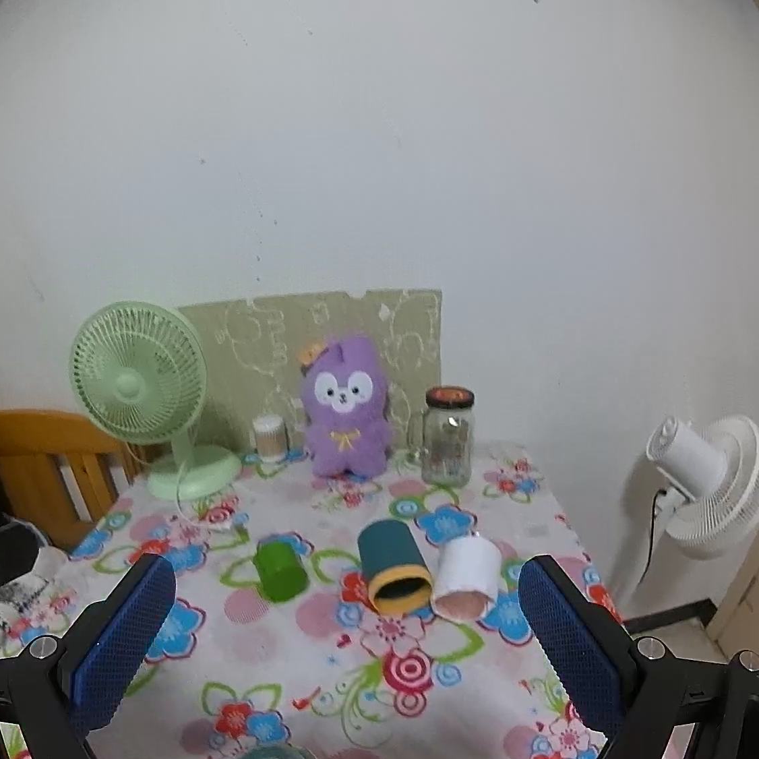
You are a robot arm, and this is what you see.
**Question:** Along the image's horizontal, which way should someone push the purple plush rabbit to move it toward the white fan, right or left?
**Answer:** right

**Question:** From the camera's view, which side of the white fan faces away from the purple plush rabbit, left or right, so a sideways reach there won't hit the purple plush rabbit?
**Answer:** right

